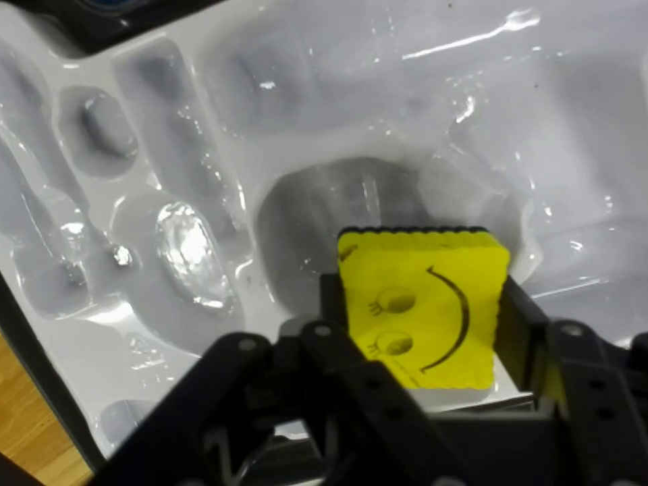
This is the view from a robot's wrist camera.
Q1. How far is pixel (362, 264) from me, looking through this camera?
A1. 15.0 cm

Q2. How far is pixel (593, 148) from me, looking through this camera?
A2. 17.0 cm

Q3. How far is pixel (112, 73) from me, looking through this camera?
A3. 15.1 cm

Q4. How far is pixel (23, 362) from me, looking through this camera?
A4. 18.4 cm

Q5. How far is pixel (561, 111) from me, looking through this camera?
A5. 17.0 cm

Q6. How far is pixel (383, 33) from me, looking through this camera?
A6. 15.9 cm

